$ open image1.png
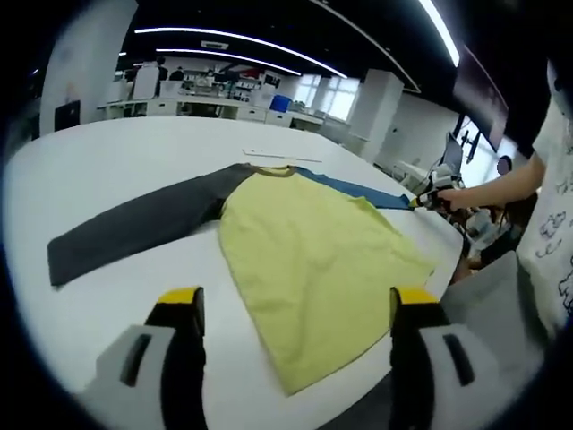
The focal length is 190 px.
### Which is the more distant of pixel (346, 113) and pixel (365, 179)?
Pixel (346, 113).

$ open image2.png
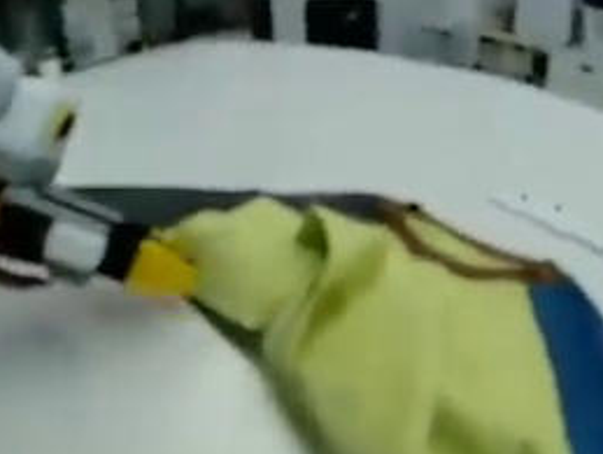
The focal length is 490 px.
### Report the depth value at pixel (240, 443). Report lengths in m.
0.211 metres.

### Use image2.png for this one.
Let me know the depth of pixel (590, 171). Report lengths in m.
0.529 metres.

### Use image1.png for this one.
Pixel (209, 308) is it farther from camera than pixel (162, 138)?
No.

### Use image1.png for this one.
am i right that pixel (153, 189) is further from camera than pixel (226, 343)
Yes.

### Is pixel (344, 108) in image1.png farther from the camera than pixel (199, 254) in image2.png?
Yes.

